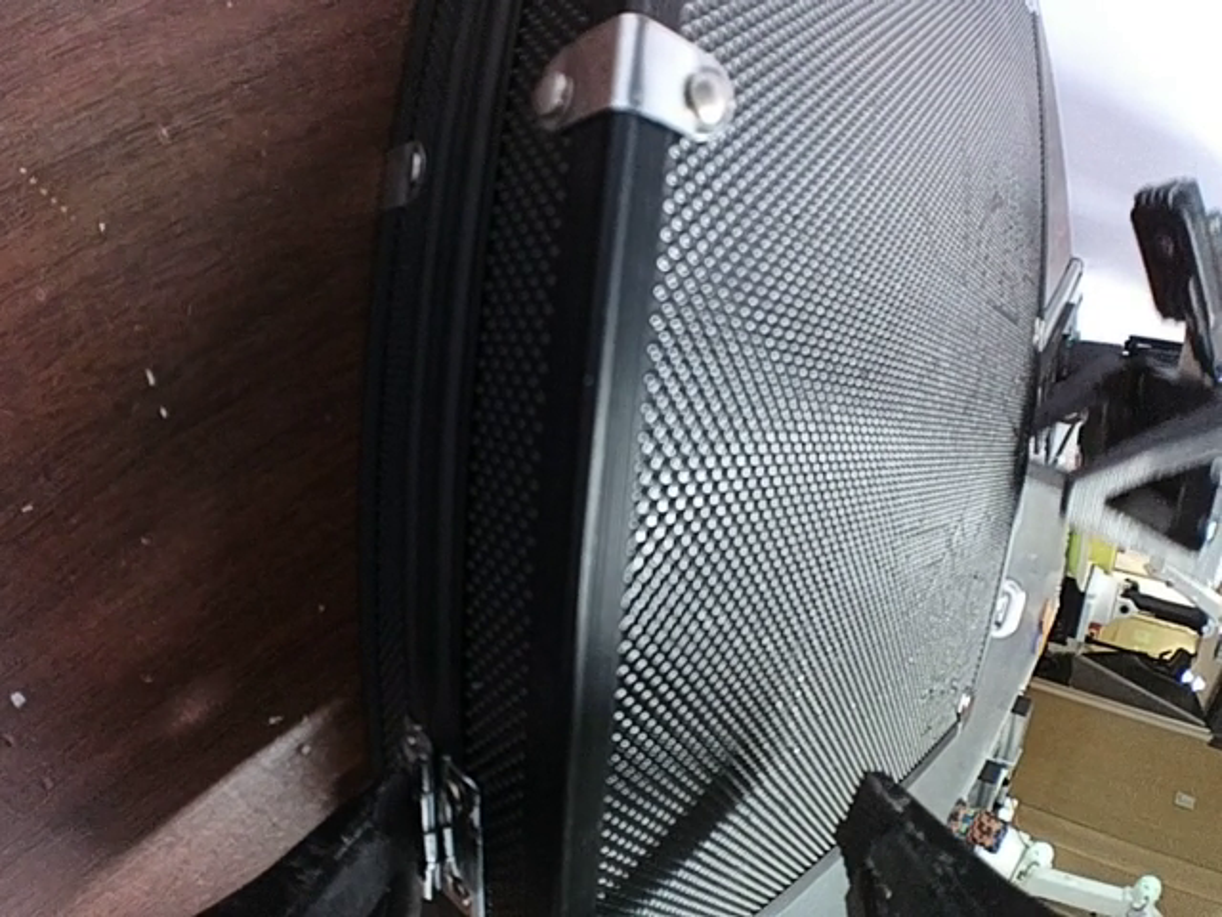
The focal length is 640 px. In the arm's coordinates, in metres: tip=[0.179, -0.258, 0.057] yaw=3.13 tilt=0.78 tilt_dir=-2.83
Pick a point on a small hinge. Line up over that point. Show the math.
Small hinge: pixel (631, 65)
Going straight down, the gripper lands at: (633, 811)
Gap right in the picture: about -0.015 m
Gap up in the picture: about 0.099 m
Picture right, in the arm's axes = (cos(yaw), sin(yaw)) = (cos(3.13), sin(3.13)) = (-1.000, 0.012)
Picture up, in the arm's axes = (-sin(yaw), cos(yaw)) = (-0.012, -1.000)
Move = gap right * picture right + gap up * picture up = -0.015 * (-1.000, 0.012) + 0.099 * (-0.012, -1.000) = (0.014, -0.099) m
Target = tip + move = (0.179, -0.258) + (0.014, -0.099) = (0.193, -0.357) m
Distance to move = sqrt(0.014^2 + (-0.099)^2) = 0.100 m
Lined up to begin with (within 0.02 m)? 0.100 >= 0.02, so no
